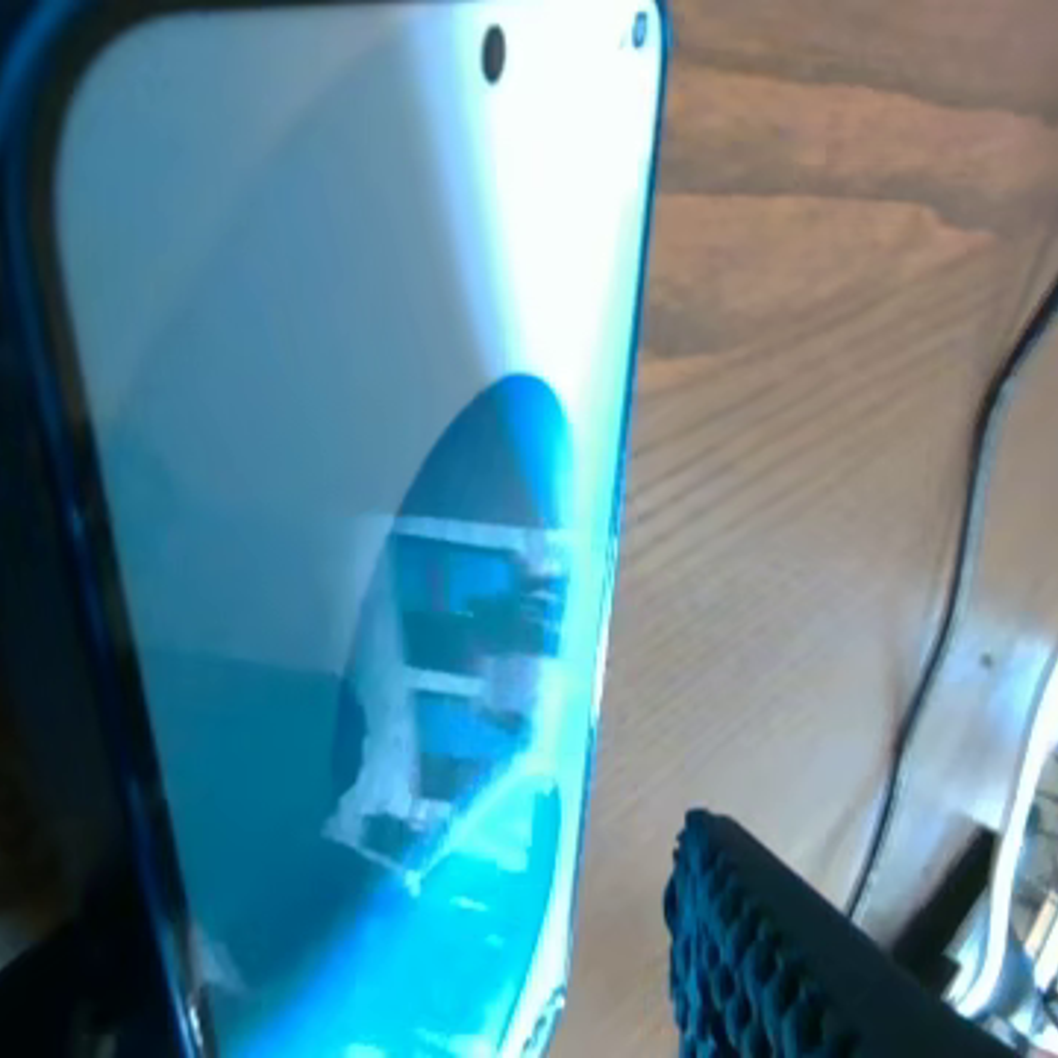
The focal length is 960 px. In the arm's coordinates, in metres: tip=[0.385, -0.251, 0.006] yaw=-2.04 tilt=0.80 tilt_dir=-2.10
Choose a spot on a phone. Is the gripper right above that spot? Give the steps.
Phone: at (268, 221)
Going straight down, the gripper lands at: (418, 845)
Offset right in the image ≈ -0.012 m
Offset up in the image ≈ 0.063 m
Image right, in the arm's axes = (cos(yaw), sin(yaw)) = (cos(-2.04), sin(-2.04)) = (-0.452, -0.892)
Image up, in the arm's axes = (-sin(yaw), cos(yaw)) = (0.892, -0.452)
Move = offset right × image right + offset up × image up = -0.012 × (-0.452, -0.892) + 0.063 × (0.892, -0.452) = (0.062, -0.018) m
New position = tip + move = (0.385, -0.251) + (0.062, -0.018) = (0.447, -0.269) m
Distance to move = √(0.062² + (-0.018)²) = 0.065 m
Lined up (within 0.02 m)? 0.065 ≥ 0.02, so no
